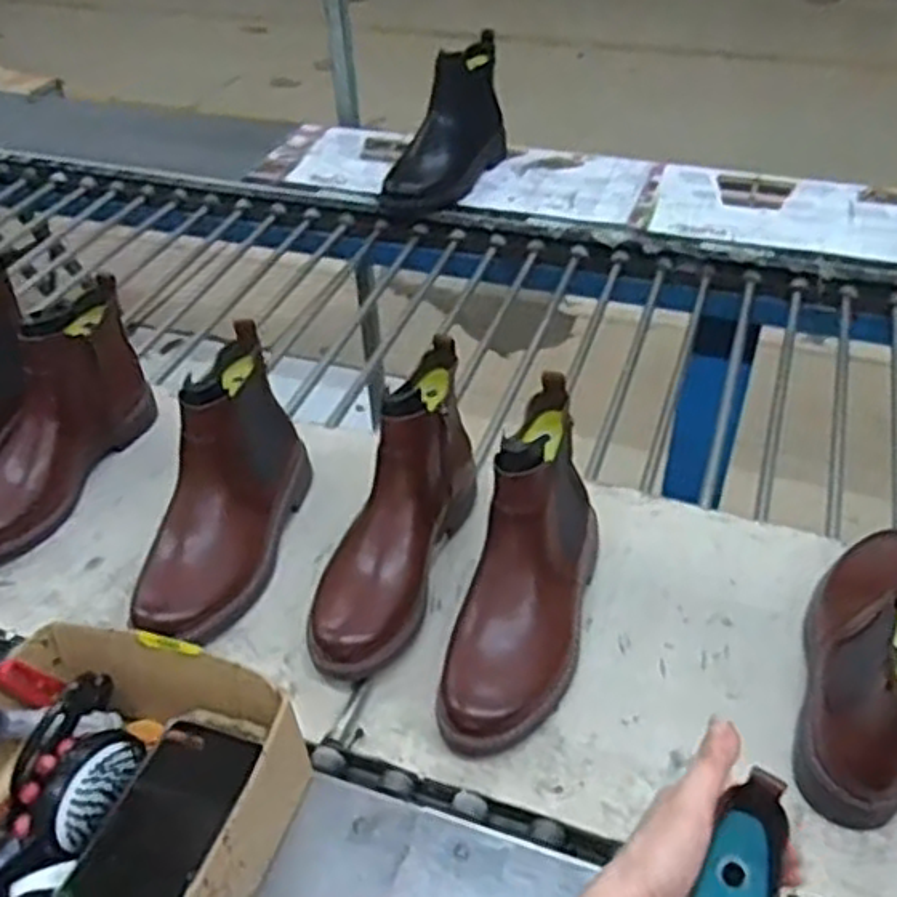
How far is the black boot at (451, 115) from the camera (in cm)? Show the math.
Edges: (492, 29), (410, 217)
Physical size ≈ 28.8 cm
Size in the image = √((492 − 410)² + (217 − 29)²) = 205 px
Focal length ≈ 920 px
Depth = focal length × physical size / size in the image = 920 × 28.8 / 205 = 129.2 cm
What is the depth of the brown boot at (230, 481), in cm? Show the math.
Edges: (255, 324), (181, 640)
Physical size ≈ 28.6 cm
Size in the image = √((255 − 181)² + (640 − 324)²) = 325 px
Depth = focal length × physical size / size in the image = 920 × 28.6 / 325 = 81.0 cm
